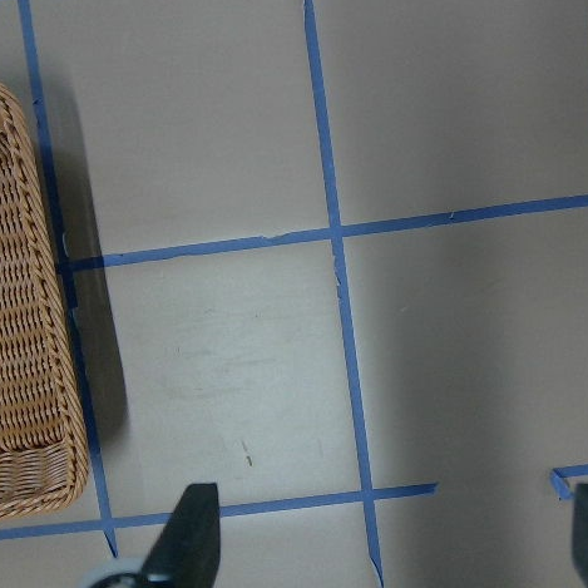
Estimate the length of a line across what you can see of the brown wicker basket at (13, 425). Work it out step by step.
Real span: about 32.1 cm
Opposite edges: (15, 99), (15, 514)
Apparent span = 514 - 99 = 415 px
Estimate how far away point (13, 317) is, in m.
0.502
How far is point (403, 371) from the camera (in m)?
0.514
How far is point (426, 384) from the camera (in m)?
0.514
